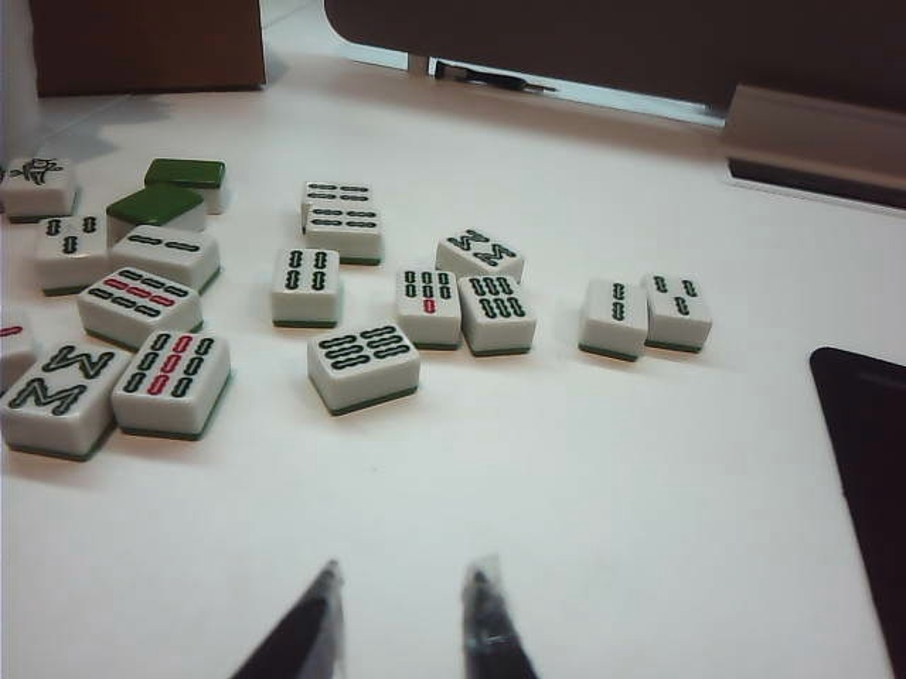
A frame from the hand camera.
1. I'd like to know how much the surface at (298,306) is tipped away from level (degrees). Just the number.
85
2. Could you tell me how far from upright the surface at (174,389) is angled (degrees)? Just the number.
88
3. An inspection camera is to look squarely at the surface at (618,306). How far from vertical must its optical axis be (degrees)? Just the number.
0
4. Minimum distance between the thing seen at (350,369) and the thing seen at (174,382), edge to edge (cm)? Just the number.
3
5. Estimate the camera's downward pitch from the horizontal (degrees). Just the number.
37
